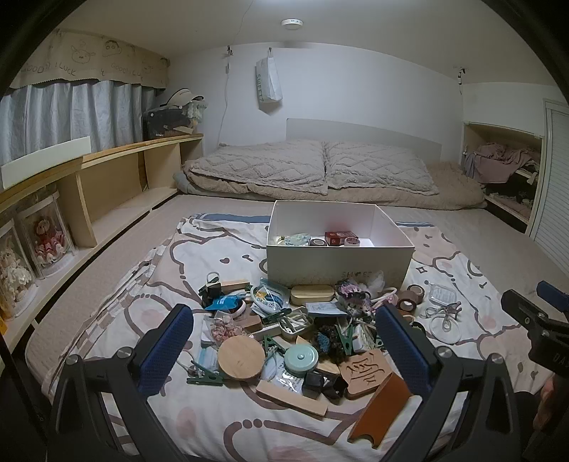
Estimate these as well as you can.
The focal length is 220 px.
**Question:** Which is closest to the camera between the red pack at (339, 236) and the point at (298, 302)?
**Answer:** The point at (298, 302).

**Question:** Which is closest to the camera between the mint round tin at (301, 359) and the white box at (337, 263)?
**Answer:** The mint round tin.

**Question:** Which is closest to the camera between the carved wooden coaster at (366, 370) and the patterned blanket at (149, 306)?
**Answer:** The carved wooden coaster.

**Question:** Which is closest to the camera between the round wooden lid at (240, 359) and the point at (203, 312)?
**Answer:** The round wooden lid at (240, 359).

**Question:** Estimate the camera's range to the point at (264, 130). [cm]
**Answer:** That's 125.2cm.

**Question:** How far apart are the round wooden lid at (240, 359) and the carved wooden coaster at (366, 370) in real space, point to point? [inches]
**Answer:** It's about 7.0in.

